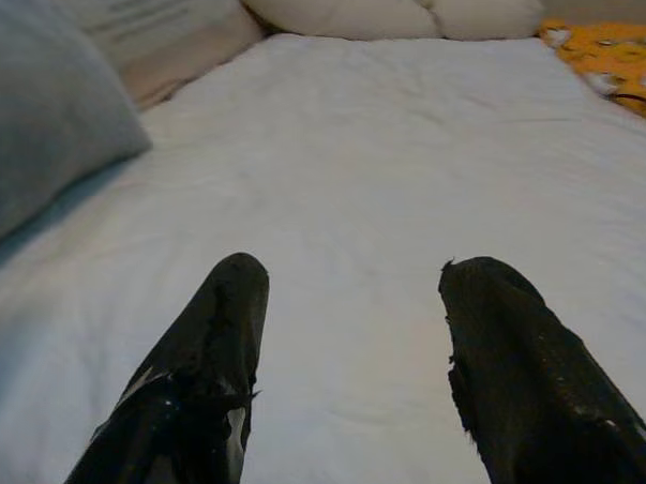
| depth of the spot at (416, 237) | 42.7 centimetres |
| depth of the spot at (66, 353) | 32.3 centimetres |
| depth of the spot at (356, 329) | 33.5 centimetres |
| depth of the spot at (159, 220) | 45.7 centimetres |
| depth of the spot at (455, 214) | 45.7 centimetres |
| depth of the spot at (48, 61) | 42.0 centimetres |
